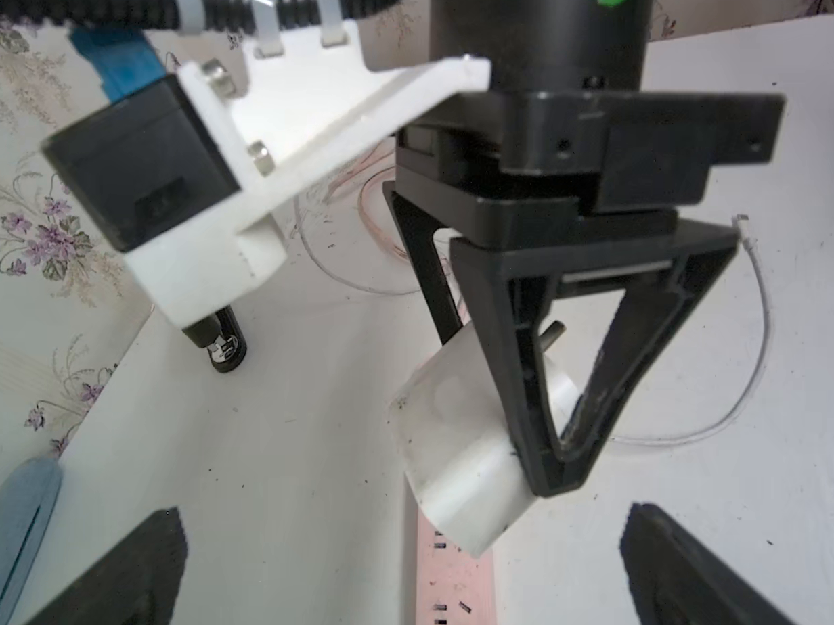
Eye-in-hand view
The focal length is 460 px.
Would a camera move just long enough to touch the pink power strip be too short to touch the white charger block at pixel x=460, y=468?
no
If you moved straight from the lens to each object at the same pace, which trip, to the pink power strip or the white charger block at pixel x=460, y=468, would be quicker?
the white charger block
